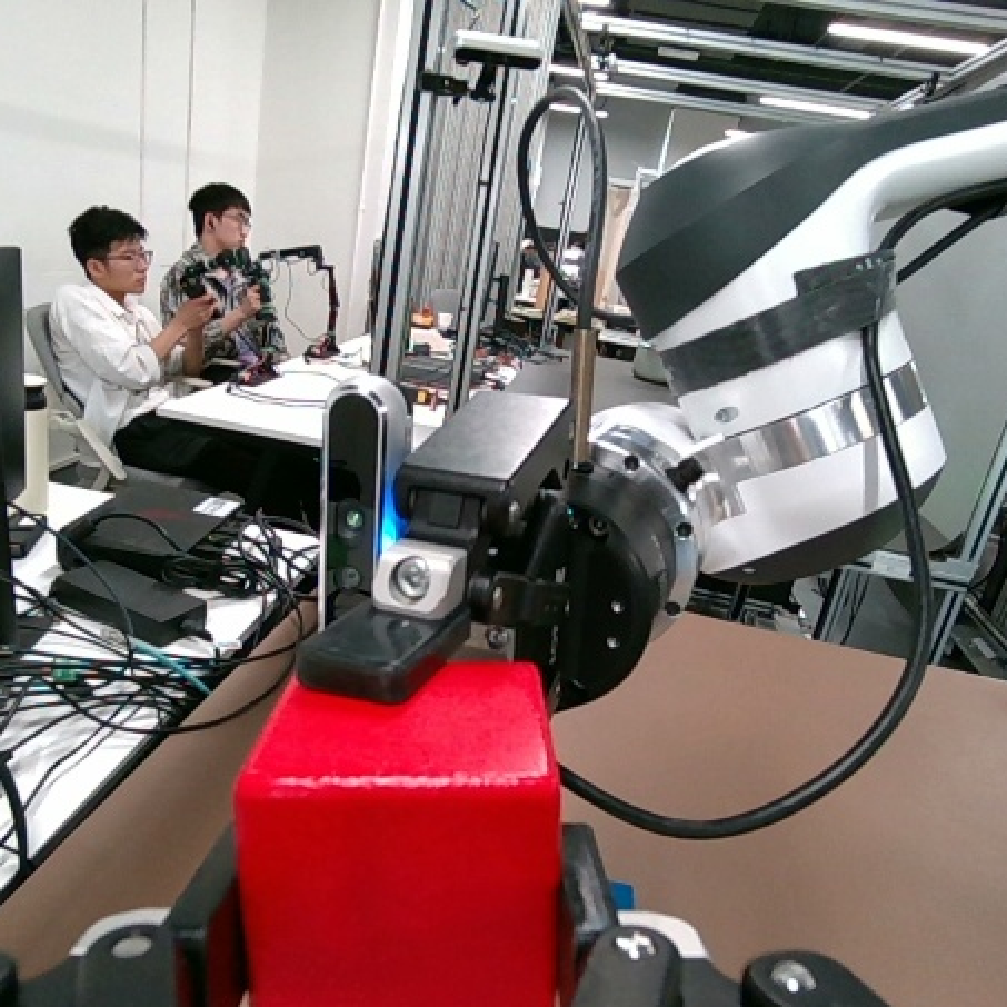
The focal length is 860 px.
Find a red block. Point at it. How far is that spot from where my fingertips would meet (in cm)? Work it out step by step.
Where the fingertips would meet: pixel (406, 868), depth: about 16.4 cm
Red block: pixel (396, 828), depth: about 12.2 cm
Forward = object depth - fingertip depth = 12.2 - 16.4 = -4.2 cm
Right of the fingertips: about 0.1 cm
Down from the fingertips: about -2.2 cm
Straight-line distance = sqrt(forward^2 + right^2 + down^2) = sqrt((-4.2)^2 + 0.1^2 + (-2.2)^2) = 4.7 cm
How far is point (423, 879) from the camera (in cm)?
12.3
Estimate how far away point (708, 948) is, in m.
0.725
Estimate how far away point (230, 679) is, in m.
1.020
